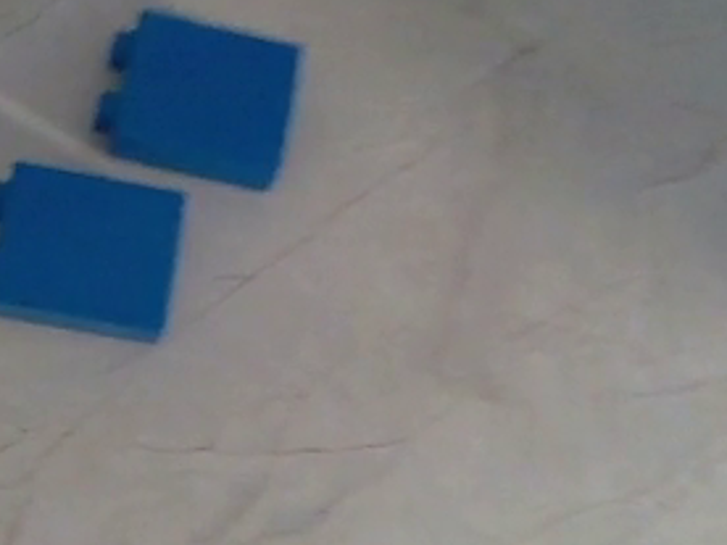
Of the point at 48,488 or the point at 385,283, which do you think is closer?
the point at 48,488

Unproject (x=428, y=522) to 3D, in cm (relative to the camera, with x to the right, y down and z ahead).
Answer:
(1.4, 5.6, 23.5)

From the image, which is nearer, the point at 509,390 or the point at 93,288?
the point at 93,288

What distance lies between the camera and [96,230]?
0.21 m

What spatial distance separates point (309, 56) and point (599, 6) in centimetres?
8.0

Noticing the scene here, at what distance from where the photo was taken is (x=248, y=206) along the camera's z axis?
24.2 centimetres

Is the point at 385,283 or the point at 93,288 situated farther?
the point at 385,283

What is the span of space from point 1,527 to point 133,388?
0.04 metres

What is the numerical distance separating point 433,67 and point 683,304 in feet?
0.28

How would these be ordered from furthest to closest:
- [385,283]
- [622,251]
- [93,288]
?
[622,251] → [385,283] → [93,288]

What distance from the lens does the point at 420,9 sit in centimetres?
26.9

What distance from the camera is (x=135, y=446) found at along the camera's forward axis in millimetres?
220

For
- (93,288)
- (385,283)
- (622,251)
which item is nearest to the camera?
(93,288)

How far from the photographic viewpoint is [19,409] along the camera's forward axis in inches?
8.43

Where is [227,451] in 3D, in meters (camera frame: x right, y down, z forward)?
(-0.030, 0.039, 0.226)

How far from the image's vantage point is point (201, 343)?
0.23 metres

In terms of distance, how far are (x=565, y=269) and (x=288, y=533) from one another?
9.3cm

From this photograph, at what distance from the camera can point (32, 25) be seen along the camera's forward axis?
0.24 metres

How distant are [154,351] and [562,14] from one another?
0.455 ft

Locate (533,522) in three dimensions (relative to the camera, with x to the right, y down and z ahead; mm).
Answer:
(37, 57, 243)

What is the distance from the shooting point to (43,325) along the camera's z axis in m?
0.22

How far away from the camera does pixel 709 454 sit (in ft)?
0.85

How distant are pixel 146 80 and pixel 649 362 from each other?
0.14m
